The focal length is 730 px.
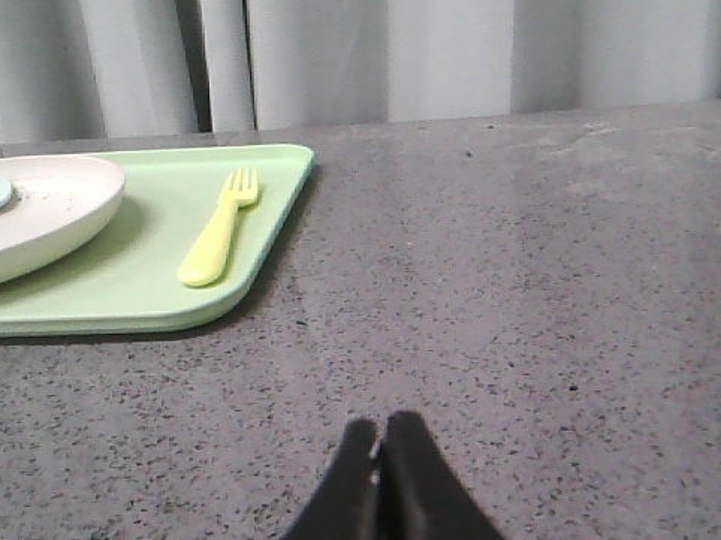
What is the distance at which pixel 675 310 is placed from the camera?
31.5 cm

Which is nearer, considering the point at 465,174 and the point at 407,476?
the point at 407,476

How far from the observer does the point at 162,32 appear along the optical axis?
653 mm

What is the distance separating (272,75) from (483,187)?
0.867ft

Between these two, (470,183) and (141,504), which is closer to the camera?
(141,504)

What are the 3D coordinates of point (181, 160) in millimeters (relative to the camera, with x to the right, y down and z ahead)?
(-138, -84, 573)

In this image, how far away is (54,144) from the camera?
0.679 meters

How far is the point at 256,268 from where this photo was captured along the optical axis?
0.369m

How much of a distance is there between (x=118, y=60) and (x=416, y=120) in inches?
10.66

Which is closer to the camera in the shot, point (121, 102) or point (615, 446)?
point (615, 446)

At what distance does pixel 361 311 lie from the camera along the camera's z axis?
34.0 centimetres

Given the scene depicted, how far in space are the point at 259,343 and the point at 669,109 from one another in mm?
442

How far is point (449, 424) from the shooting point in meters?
0.259

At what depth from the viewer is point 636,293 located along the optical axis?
330 mm

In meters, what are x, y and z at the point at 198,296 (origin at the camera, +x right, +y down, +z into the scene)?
(-0.079, 0.013, 0.364)

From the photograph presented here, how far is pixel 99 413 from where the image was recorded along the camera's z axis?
0.941ft

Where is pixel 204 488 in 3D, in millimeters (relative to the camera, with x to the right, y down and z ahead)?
(-51, 71, 243)

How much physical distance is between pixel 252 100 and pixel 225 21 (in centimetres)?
7.2

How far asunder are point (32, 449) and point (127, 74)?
475 mm

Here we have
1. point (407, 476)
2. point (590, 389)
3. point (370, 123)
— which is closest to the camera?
point (407, 476)

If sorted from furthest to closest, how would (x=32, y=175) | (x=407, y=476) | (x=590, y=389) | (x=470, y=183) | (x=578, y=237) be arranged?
(x=32, y=175) → (x=470, y=183) → (x=578, y=237) → (x=590, y=389) → (x=407, y=476)

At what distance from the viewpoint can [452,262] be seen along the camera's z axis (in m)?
0.379

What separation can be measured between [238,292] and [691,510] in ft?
0.687
